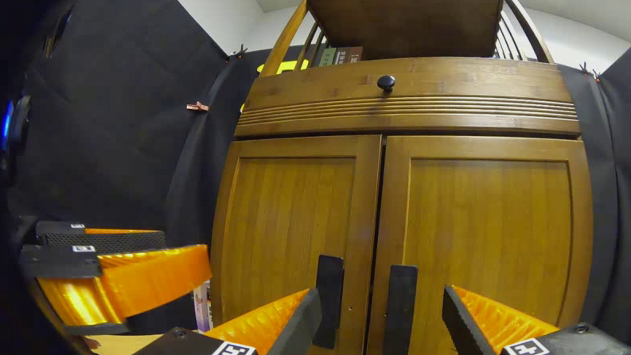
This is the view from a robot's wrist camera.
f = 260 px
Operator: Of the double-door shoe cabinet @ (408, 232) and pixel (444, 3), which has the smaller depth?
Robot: the double-door shoe cabinet @ (408, 232)
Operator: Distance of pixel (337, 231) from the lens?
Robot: 323mm
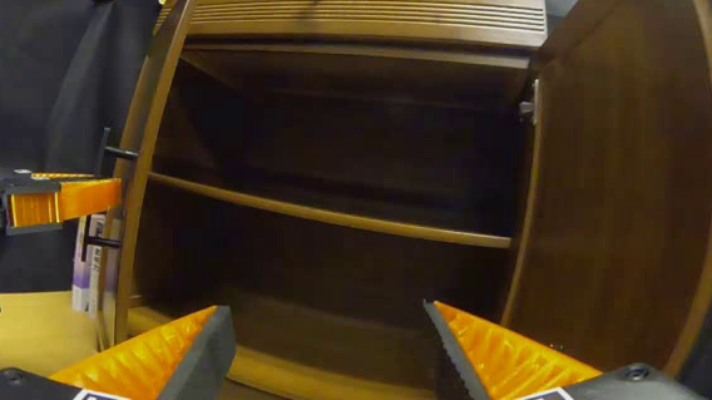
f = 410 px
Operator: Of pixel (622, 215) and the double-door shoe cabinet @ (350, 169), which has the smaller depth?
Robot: pixel (622, 215)
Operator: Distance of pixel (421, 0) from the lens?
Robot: 431mm
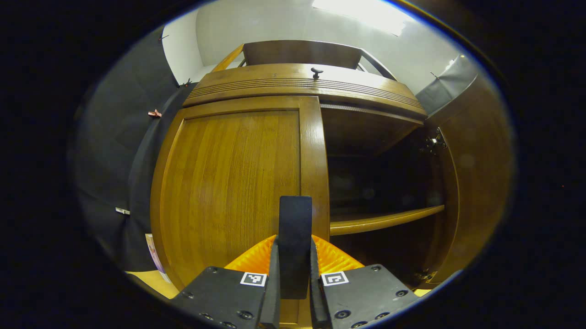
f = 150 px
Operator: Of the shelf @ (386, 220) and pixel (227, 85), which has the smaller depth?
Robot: the shelf @ (386, 220)
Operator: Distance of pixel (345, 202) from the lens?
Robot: 545mm
